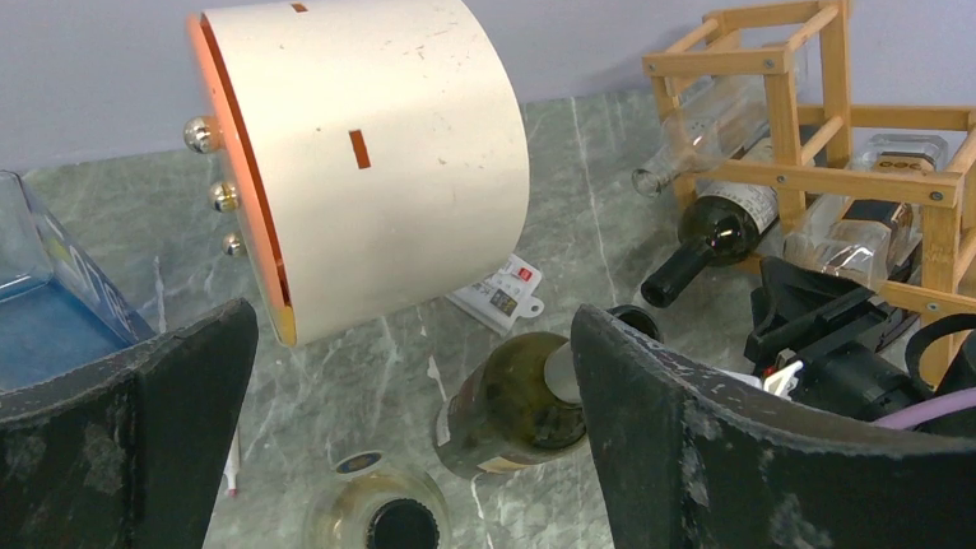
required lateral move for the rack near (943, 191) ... right
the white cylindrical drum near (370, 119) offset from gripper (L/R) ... left: 3.2 centimeters
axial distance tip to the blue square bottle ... 3.5 centimeters
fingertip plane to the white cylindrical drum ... 17.2 centimeters
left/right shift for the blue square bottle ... left: 16.4 centimeters
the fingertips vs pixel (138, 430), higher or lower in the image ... higher
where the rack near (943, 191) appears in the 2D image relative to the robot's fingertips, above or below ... above
